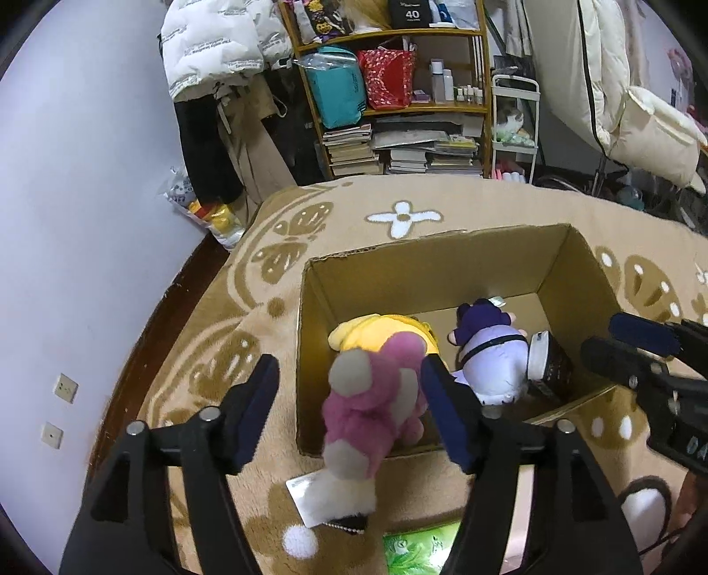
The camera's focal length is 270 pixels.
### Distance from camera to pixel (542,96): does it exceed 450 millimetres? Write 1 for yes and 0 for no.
1

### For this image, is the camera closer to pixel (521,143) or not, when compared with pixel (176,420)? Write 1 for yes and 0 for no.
0

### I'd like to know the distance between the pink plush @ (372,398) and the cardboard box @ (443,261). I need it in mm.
146 millimetres

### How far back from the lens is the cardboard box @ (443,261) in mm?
216 millimetres

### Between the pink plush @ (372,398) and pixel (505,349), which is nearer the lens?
The pink plush @ (372,398)

